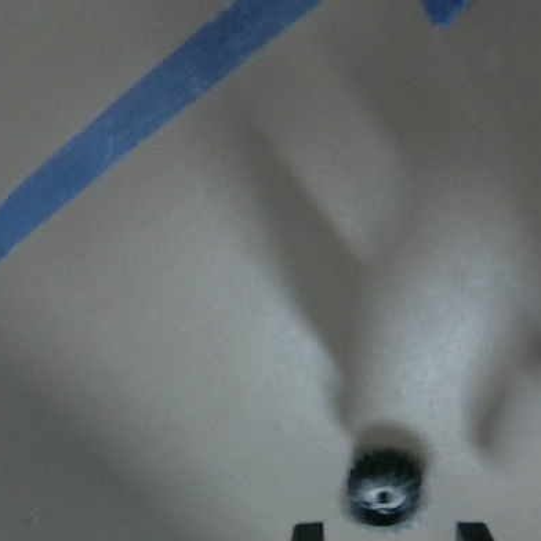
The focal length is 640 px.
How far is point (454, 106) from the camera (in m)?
0.132
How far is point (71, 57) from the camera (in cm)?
13.9
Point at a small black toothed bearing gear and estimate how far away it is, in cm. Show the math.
Position in the image: (384, 486)
Opposite edges: (347, 487), (420, 487)
Apparent span = 420 - 347 = 73 px
Physical span ≈ 2.1 cm
Depth = focal length · physical span / apparent span = 640 · 2.1 / 73 = 18.4 cm
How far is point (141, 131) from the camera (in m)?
0.144
